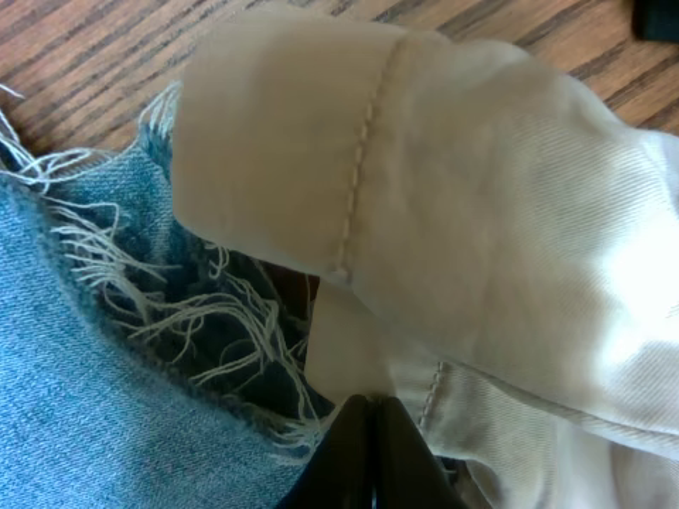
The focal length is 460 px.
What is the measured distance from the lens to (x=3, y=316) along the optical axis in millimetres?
101

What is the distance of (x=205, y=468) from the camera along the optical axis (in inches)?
4.27

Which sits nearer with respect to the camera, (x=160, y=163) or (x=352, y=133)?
(x=352, y=133)

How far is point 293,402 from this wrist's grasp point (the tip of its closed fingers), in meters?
0.020

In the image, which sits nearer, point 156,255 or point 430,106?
point 430,106

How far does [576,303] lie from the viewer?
0.064 m

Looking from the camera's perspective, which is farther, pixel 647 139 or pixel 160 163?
pixel 160 163

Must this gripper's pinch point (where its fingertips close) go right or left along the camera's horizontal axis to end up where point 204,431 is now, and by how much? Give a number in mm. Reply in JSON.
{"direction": "left", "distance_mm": 37}

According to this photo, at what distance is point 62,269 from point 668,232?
0.365 ft

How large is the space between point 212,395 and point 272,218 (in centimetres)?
5.1

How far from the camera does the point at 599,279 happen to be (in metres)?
0.063

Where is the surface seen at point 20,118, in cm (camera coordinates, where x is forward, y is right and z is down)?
(9.4, -6.2, -2.7)

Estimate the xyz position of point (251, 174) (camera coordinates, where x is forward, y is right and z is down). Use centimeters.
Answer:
(7.5, -1.4, -1.3)

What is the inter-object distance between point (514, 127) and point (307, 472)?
0.185ft

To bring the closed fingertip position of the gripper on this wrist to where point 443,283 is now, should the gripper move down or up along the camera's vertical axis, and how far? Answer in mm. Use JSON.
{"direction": "up", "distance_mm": 30}

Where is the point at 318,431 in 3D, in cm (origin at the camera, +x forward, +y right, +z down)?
(10.6, -0.5, 4.1)

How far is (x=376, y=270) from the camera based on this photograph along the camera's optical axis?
72mm

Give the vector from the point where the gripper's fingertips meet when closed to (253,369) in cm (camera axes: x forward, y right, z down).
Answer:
(1.0, -2.6, -0.9)

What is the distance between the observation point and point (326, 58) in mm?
71

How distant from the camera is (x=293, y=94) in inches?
2.83

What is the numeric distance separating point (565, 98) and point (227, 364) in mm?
85

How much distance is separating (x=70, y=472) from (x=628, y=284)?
12.2 cm

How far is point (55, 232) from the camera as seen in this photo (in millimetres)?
98

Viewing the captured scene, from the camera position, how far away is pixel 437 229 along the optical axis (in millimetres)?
69
